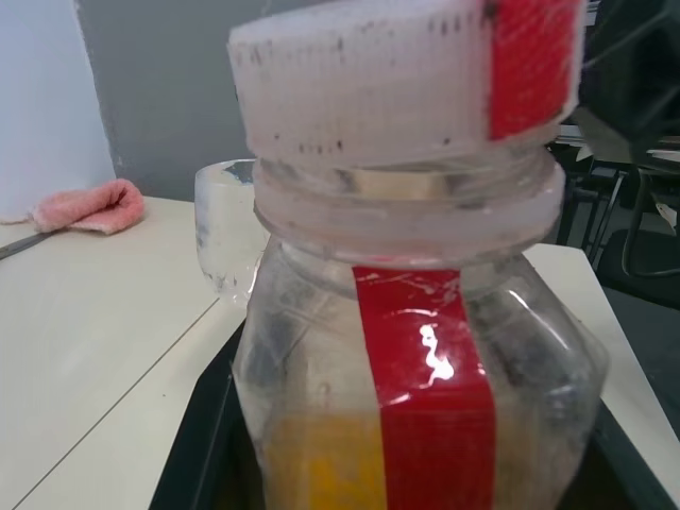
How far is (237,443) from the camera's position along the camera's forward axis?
0.062 metres

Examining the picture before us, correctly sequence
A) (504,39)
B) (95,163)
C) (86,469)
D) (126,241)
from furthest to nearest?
1. (95,163)
2. (126,241)
3. (86,469)
4. (504,39)

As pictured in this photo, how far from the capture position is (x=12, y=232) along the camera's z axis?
54.8 cm

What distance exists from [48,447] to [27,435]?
0.021m

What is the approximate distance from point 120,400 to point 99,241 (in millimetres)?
303

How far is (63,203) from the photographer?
54.6 cm

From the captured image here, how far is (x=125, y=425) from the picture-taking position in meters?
0.271

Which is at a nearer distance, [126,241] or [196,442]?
[196,442]

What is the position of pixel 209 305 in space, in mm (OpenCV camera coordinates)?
(-121, 46, 391)

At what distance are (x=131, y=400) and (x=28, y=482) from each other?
0.227 ft

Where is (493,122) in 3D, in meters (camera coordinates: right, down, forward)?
(0.023, -0.020, 0.061)

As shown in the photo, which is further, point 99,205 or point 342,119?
point 99,205

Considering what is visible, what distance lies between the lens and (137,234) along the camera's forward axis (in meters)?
0.546

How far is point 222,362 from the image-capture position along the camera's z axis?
0.071m

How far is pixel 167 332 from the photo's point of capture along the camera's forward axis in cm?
35.6

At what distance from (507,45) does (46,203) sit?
640mm

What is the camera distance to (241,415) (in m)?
0.063

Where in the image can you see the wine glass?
(224, 235)
